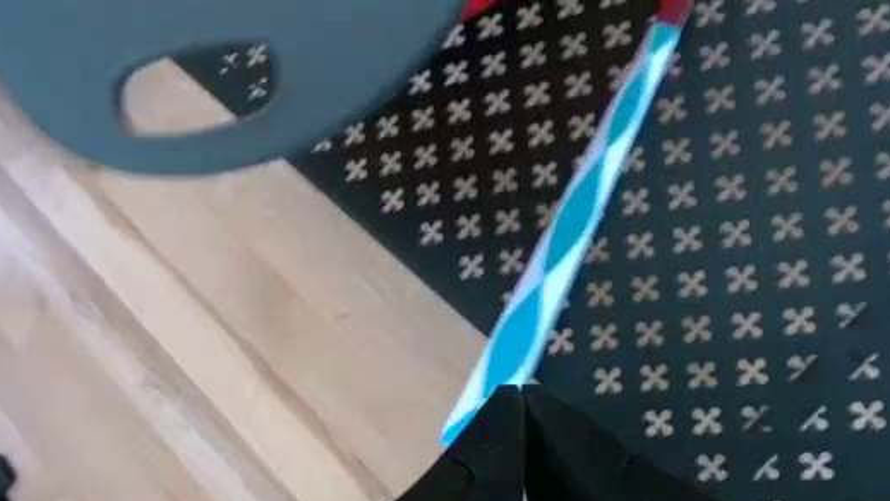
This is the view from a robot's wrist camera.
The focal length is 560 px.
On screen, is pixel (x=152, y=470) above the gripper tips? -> no
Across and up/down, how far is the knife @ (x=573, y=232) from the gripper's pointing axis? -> 19 millimeters right and 24 millimeters up
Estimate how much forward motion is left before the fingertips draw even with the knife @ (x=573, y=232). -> 49 millimeters
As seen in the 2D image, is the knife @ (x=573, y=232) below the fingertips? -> no
